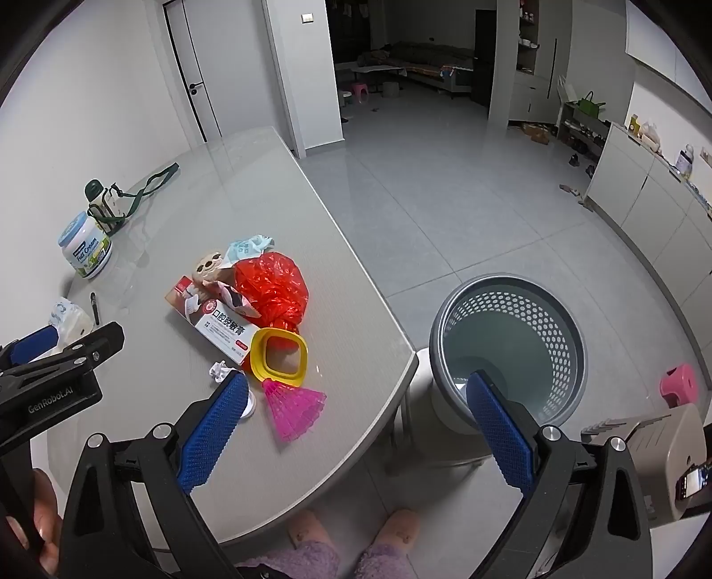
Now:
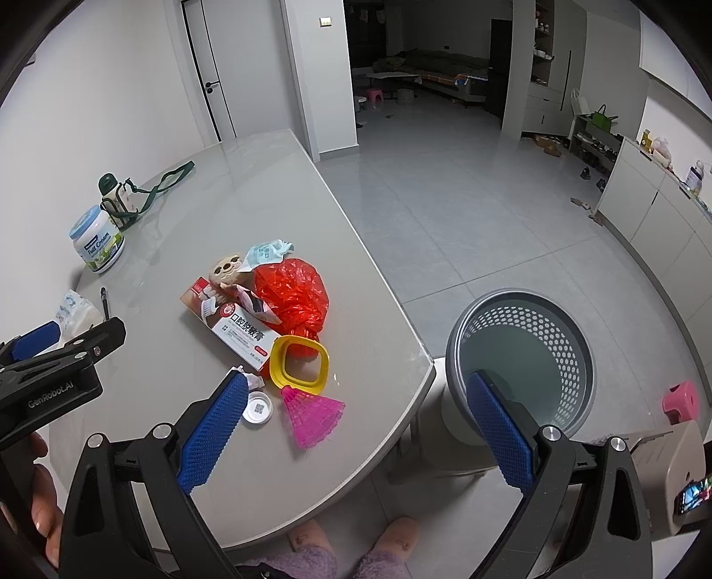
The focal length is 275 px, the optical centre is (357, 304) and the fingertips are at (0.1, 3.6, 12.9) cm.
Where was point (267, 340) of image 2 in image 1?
[248, 333]
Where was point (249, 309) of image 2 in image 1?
[230, 304]
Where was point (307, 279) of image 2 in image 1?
[285, 271]
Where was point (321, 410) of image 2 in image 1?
[302, 402]
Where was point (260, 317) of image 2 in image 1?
[240, 312]
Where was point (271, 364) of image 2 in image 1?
[252, 358]
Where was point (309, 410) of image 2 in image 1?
[291, 403]
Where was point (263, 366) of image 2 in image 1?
[244, 360]
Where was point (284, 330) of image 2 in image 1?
[264, 323]
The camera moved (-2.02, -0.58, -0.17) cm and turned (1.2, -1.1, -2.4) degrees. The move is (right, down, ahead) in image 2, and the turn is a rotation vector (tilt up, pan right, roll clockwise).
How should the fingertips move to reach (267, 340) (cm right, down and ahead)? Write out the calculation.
Same point in image 1: (248, 333)
Lens distortion: too large to triangulate
Estimated depth ≈ 32.1 cm
Right of the camera ≈ -10.9 cm
Down from the camera ≈ 4.4 cm
Offset = (right, down, depth) − fingertips = (-10.9, 4.4, 32.1) − (0.1, 3.6, 12.9) = (-11.0, 0.8, 19.2) cm
Between the fingers? no
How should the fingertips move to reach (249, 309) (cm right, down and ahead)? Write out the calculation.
Same point in image 1: (230, 304)
Lens distortion: too large to triangulate
Estimated depth ≈ 33.1 cm
Right of the camera ≈ -13.7 cm
Down from the camera ≈ 0.7 cm
Offset = (right, down, depth) − fingertips = (-13.7, 0.7, 33.1) − (0.1, 3.6, 12.9) = (-13.8, -2.9, 20.2) cm
Between the fingers? no
